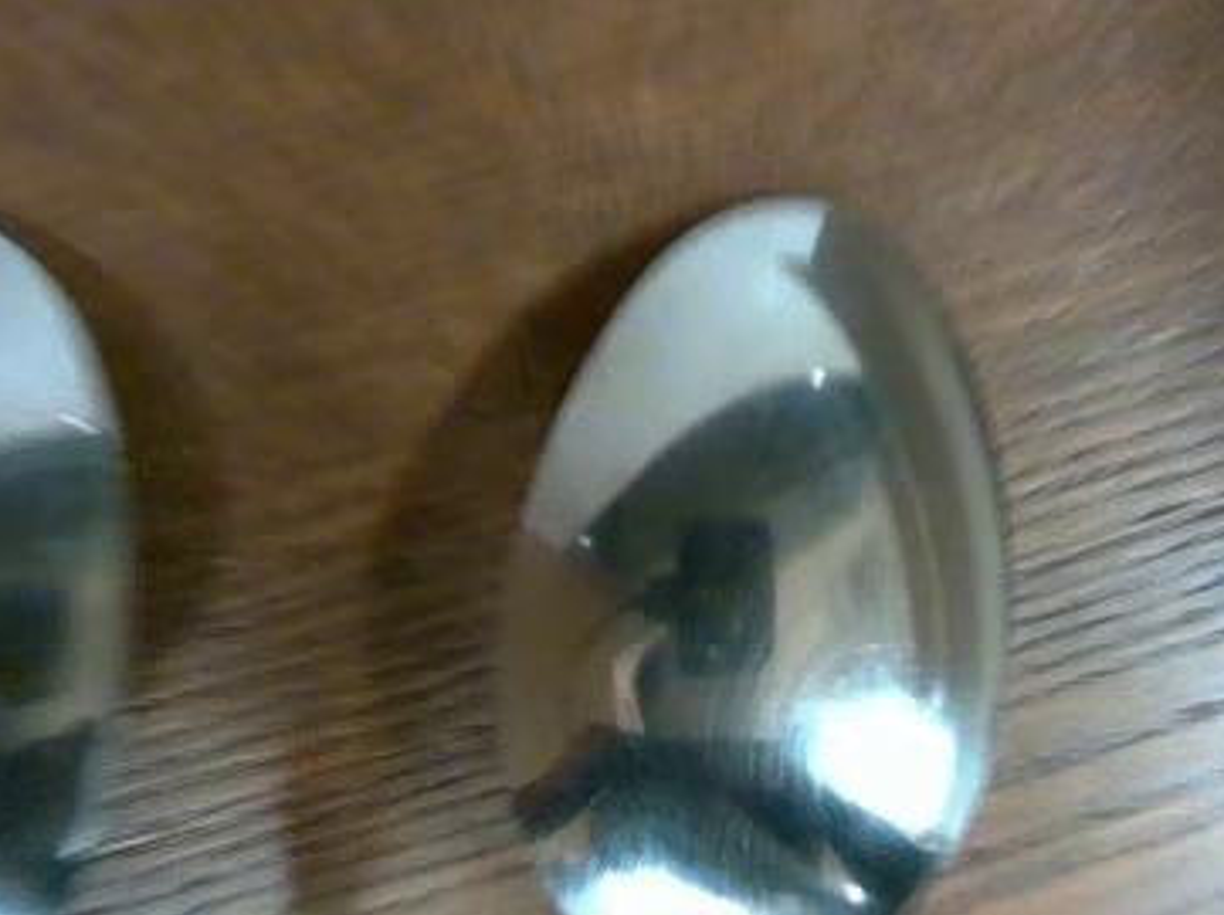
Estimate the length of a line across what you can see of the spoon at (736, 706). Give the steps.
True size ≈ 4.4 cm
Opposite edges: (500, 706), (995, 706)
Size in pixels = 995 - 500 = 495 px
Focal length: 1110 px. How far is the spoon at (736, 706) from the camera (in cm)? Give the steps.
Distance from the camera = focal length · true size / size in pixels = 1110 · 4.4 / 495 = 9.9 cm
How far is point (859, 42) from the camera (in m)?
0.088
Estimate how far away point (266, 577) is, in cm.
9.6
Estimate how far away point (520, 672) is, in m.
0.097
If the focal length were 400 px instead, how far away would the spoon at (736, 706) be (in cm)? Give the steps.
Distance from the camera = focal length · true size / size in pixels = 400 · 4.4 / 495 = 3.6 cm
